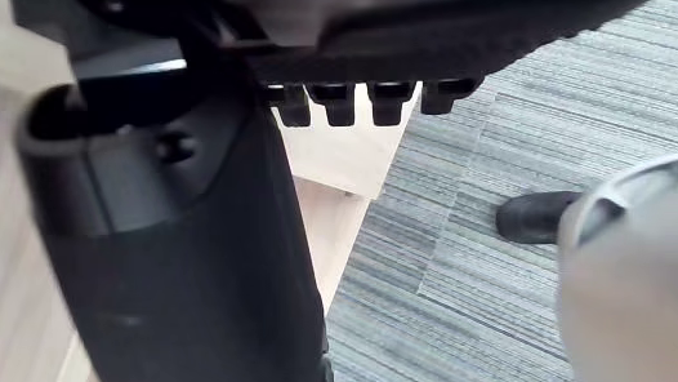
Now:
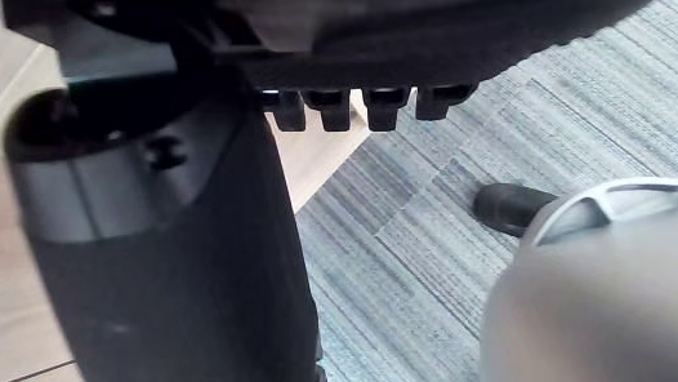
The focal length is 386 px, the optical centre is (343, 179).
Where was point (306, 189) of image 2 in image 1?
[333, 275]
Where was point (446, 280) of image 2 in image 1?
[505, 311]
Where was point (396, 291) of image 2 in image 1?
[461, 340]
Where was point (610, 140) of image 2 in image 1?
[594, 119]
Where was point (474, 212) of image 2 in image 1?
[501, 234]
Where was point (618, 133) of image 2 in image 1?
[599, 111]
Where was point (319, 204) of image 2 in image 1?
[350, 283]
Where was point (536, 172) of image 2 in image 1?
[542, 175]
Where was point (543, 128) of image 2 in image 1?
[529, 133]
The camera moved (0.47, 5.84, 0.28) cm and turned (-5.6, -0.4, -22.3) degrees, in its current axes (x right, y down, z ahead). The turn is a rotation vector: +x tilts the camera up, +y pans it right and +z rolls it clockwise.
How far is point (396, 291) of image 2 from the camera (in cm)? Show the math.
Same point in image 1: (461, 340)
Lens distortion: small
With the camera's turn undone = (461, 340) rotated by (5.6, 0.4, 22.3) degrees = (399, 330)
Disparity in y = 330 - 291 = 39 px
Pixels from centre = 330 - 179 = 151 px
Depth = (focal length * move down - pixels from centre * move ahead) / disparity = (386 * 5.84 - 151 * 0.28) / 39 = (2254.24 - 42.28) / 39 = 2211.96 / 39 = 56.7 cm
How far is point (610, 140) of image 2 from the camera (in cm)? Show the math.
Same point in image 1: (594, 119)
Lens distortion: small
With the camera's turn undone = (594, 119) rotated by (5.6, 0.4, 22.3) degrees = (611, 183)
Disparity in y = 183 - 140 = 43 px
Pixels from centre = 183 - 179 = 4 px
Depth = (focal length * move down - pixels from centre * move ahead) / disparity = (386 * 5.84 - 4 * 0.28) / 43 = (2254.24 - 1.12) / 43 = 2253.12 / 43 = 52.4 cm
